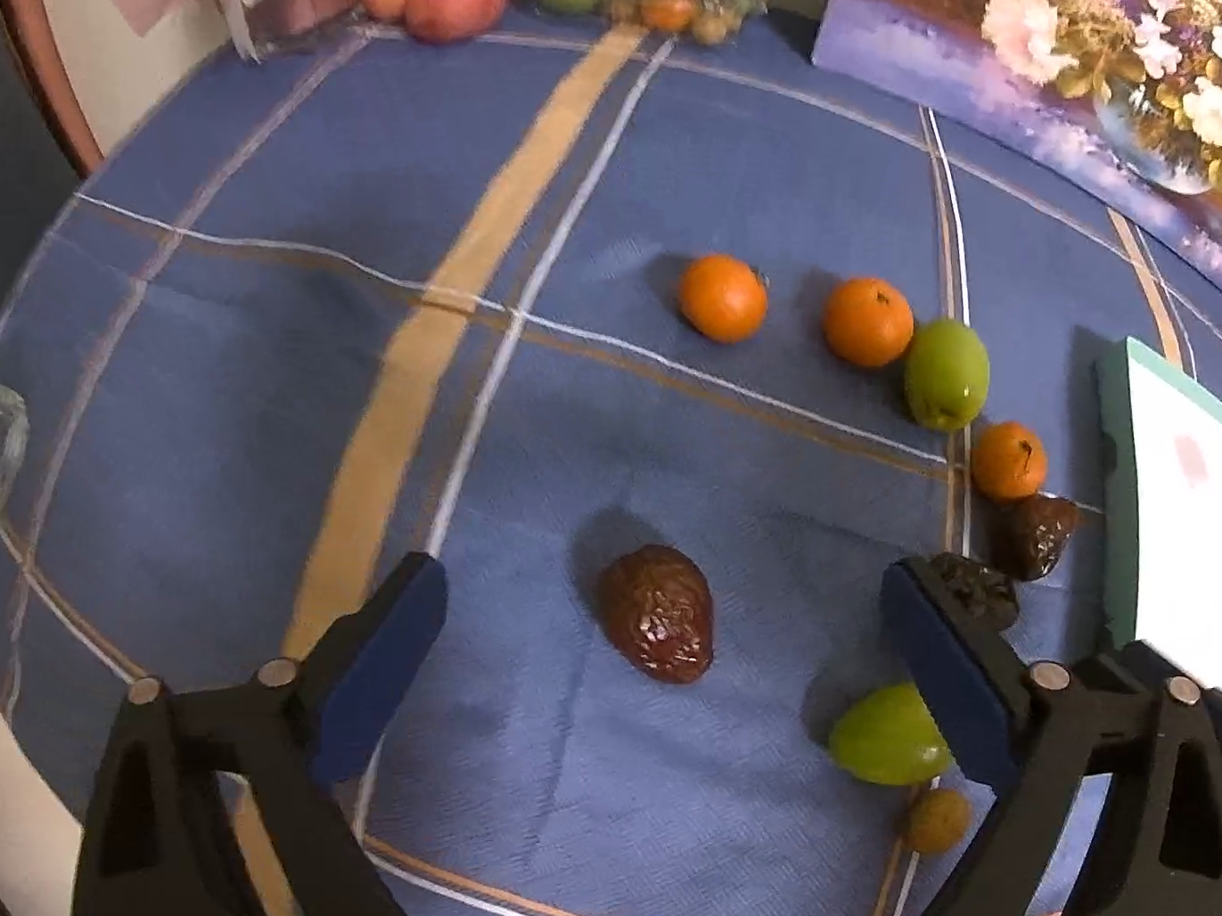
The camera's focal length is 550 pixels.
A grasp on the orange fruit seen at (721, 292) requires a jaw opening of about 0.035 meters.
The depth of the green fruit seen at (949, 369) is 0.192 meters.
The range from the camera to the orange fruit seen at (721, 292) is 0.196 meters.
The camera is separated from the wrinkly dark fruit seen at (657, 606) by 0.147 meters.
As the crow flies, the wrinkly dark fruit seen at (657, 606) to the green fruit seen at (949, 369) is 0.141 meters.
